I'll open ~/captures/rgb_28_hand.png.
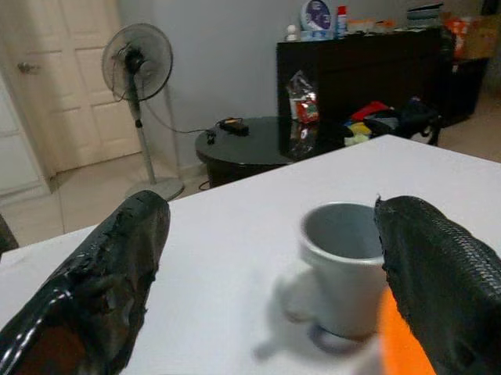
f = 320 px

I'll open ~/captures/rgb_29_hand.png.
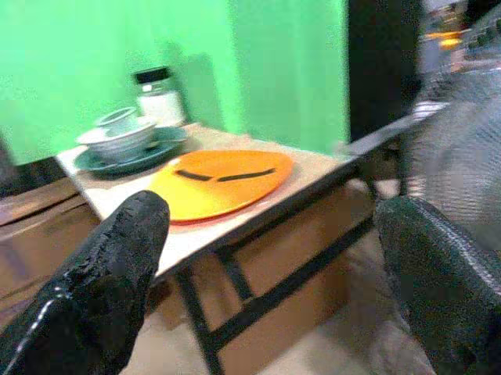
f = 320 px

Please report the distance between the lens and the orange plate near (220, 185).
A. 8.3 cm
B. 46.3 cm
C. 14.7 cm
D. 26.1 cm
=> B
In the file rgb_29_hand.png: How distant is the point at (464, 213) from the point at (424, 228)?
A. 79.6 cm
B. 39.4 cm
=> B
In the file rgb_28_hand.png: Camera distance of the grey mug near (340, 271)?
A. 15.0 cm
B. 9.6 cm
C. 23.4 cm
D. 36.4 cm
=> C
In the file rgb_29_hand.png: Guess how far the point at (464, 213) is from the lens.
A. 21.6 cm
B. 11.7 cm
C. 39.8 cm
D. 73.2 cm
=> C
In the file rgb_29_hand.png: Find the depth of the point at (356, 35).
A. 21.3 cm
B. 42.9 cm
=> B
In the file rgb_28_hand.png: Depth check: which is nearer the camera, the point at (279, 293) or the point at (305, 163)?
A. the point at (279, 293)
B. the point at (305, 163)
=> A
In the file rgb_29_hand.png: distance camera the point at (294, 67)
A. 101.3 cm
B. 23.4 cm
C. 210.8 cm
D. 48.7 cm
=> D
